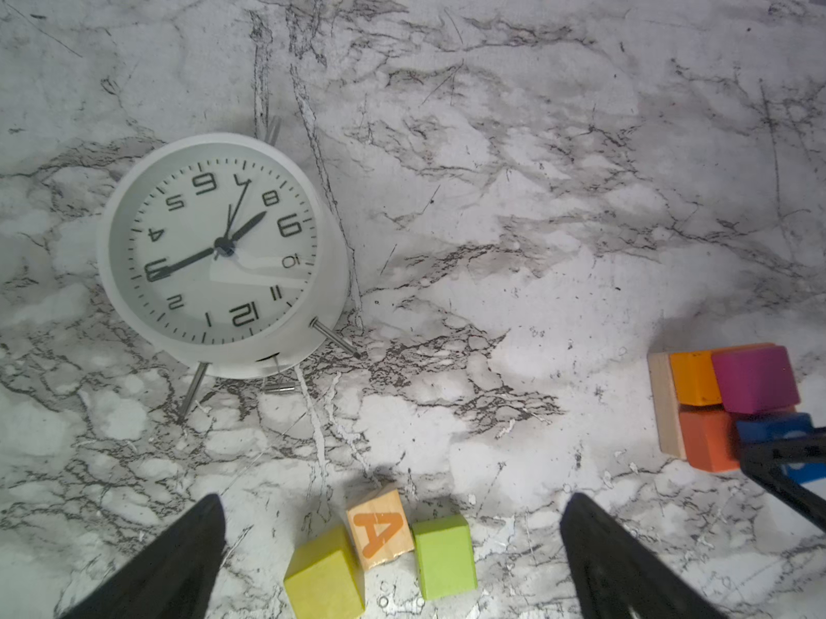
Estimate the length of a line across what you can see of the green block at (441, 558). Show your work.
True size ≈ 3.1 cm
Edges: (416, 562), (473, 553)
Size in pixels = √((473 - 416)² + (562 - 553)²) = 58 px
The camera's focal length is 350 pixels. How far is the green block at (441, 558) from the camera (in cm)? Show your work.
Depth = focal length × true size / size in pixels = 350 × 3.1 / 58 = 18.7 cm
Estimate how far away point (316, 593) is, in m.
0.16
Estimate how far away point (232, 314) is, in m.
0.16
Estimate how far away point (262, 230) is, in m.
0.17
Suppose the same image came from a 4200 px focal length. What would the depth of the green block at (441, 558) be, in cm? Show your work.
Depth = focal length × true size / size in pixels = 4200 × 3.1 / 58 = 224.5 cm
